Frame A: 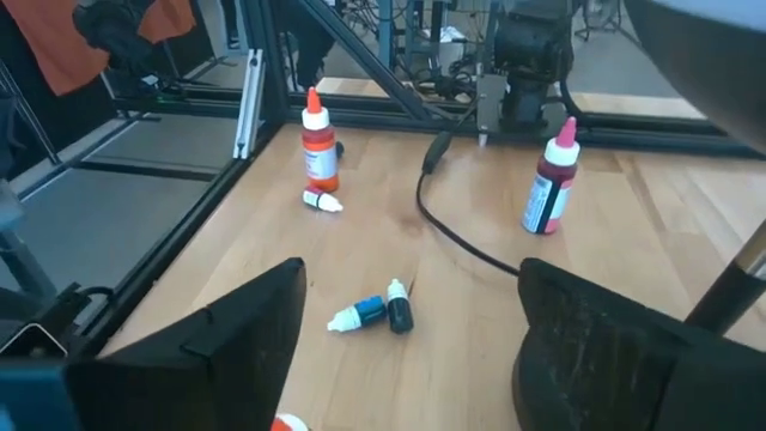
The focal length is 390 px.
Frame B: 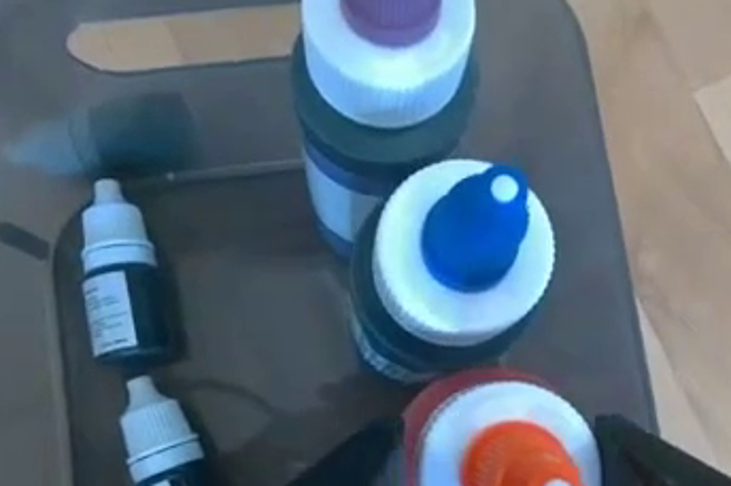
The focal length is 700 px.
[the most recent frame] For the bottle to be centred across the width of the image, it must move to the right.
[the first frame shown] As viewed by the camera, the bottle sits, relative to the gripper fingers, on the right.
